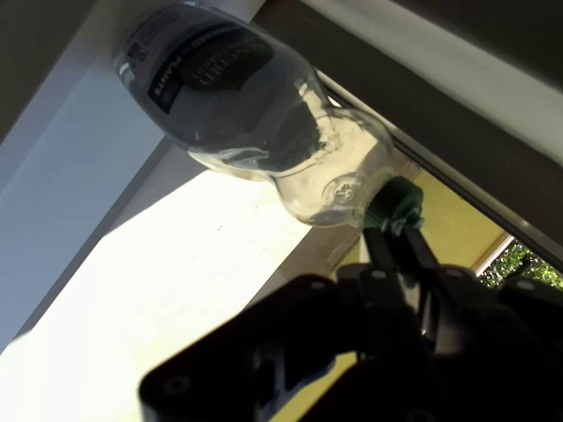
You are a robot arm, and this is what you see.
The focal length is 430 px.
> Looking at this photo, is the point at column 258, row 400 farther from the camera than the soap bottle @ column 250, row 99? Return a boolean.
false
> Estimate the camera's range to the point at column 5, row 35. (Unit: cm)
Around 31.6 cm.
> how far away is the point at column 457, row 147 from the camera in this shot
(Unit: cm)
The camera is 26.2 cm from the point at column 457, row 147.
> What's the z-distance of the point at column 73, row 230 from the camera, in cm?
About 37.4 cm from the camera.
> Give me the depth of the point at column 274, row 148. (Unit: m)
0.211 m, roughly.
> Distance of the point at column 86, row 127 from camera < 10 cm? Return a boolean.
false
